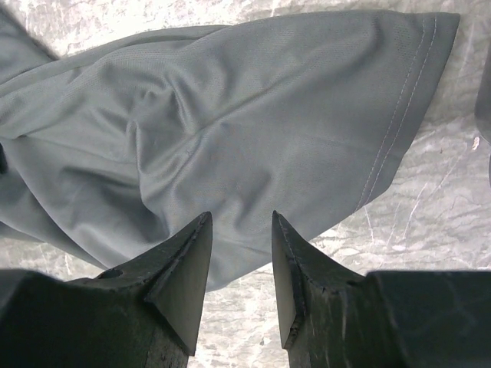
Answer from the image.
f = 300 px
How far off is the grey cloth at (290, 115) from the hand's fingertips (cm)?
approx. 10.1 centimeters

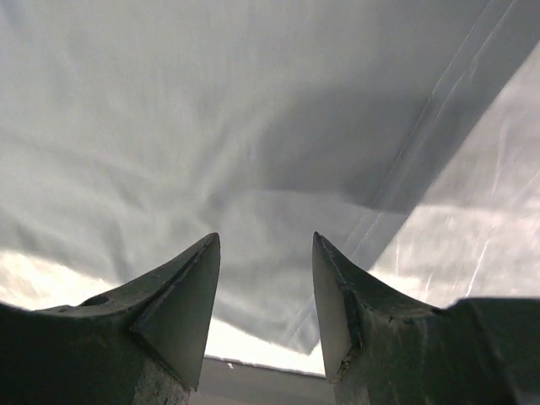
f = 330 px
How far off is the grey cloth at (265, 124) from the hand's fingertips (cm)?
approx. 5.4 centimeters

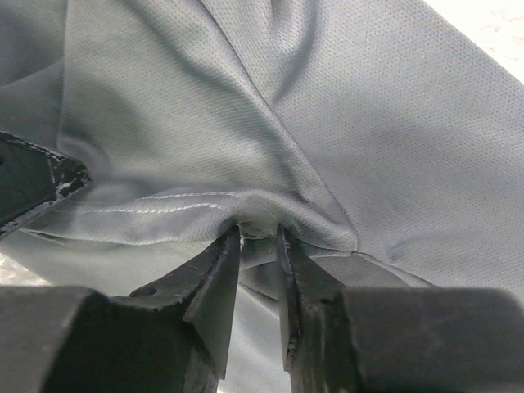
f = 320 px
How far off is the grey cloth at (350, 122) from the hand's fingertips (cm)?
approx. 6.5 centimeters

